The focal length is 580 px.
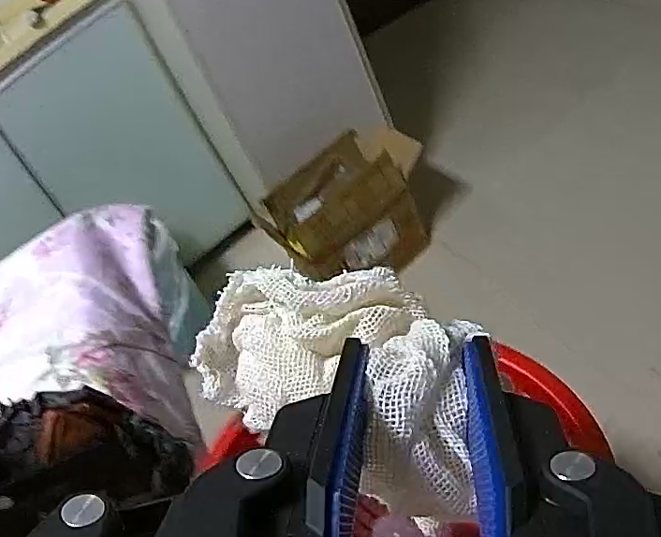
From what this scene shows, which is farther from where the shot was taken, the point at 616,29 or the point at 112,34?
the point at 616,29

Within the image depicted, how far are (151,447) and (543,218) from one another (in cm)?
114.4

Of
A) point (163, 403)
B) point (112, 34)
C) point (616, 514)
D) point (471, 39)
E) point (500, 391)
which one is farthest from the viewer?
point (471, 39)

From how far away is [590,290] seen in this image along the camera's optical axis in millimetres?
1024

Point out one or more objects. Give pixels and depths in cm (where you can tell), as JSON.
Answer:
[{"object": "white foam net", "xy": [329, 343]}, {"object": "dark trash", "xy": [66, 437], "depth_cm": 16.2}]

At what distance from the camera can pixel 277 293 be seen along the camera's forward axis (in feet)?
0.470

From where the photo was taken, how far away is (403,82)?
5.816ft

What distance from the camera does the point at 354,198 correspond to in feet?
3.629

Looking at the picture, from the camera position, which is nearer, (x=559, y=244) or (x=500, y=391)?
(x=500, y=391)

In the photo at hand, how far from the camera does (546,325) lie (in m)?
1.016

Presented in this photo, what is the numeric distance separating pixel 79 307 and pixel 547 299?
883 millimetres

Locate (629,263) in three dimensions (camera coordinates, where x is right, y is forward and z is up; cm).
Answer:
(58.1, 102.0, 0.2)

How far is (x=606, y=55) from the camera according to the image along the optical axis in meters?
1.480

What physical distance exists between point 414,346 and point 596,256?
1070mm

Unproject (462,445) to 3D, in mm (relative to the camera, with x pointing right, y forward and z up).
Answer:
(27, 117, -38)

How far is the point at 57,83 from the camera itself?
1.080 meters

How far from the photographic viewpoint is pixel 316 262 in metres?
1.121

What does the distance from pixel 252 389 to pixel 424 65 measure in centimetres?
184.1
